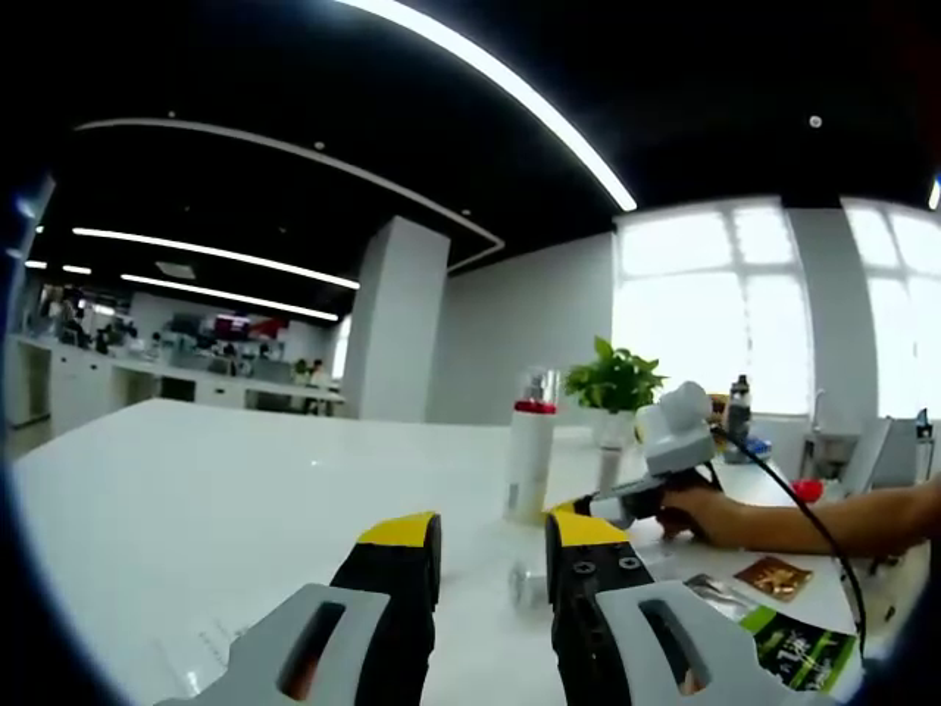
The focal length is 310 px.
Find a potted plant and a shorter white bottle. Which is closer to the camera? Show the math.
Potted plant: pixel (619, 383), depth ~ 95.0 cm
Shorter white bottle: pixel (534, 408), depth ~ 31.7 cm
Comparison: 31.7 < 95.0
Closer: shorter white bottle
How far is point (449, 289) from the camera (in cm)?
392.2
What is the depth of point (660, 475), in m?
0.228
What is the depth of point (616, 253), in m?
2.437
